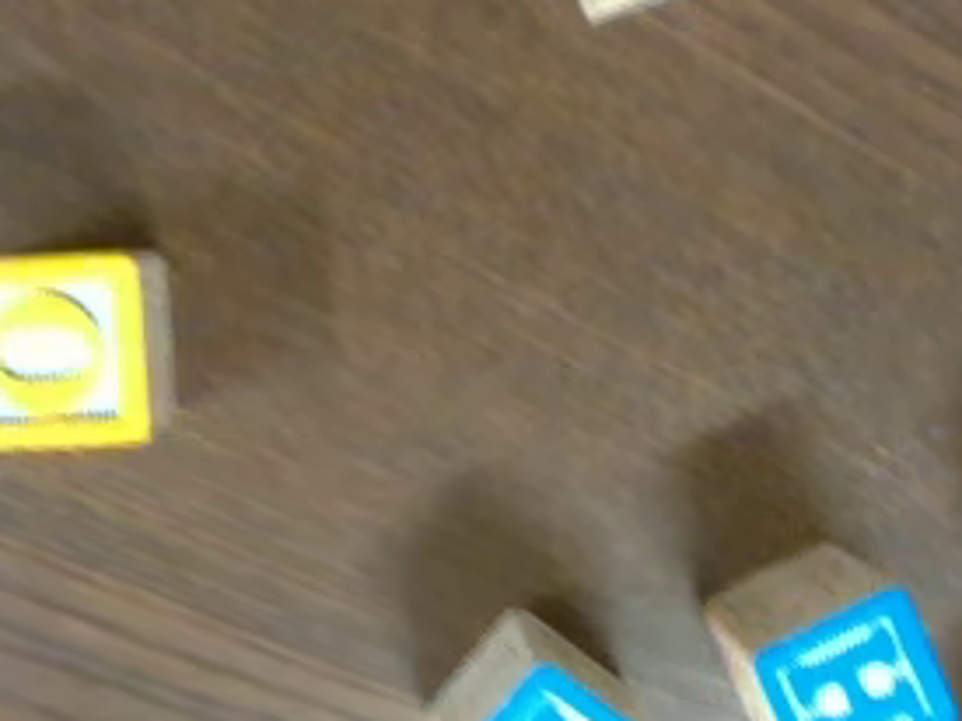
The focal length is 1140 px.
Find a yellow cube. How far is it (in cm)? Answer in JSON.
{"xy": [57, 316], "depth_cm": 18.2}
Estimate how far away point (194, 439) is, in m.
0.217
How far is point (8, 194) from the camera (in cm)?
20.8
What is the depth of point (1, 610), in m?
0.221
